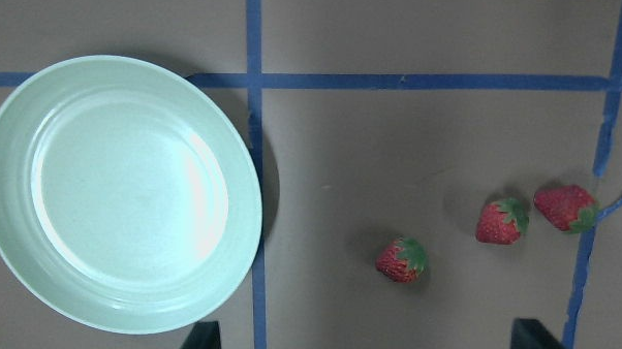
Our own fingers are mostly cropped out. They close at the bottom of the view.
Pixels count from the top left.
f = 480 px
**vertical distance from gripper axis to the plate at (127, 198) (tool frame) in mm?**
Just 11 mm up.

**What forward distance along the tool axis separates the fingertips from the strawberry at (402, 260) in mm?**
168 mm more.

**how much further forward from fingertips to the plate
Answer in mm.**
191 mm along the approach axis.

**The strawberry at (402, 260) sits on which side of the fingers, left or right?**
right

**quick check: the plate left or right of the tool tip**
The answer is left.

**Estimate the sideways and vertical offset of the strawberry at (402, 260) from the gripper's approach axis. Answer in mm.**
The gripper should go 34 mm right and 27 mm down.

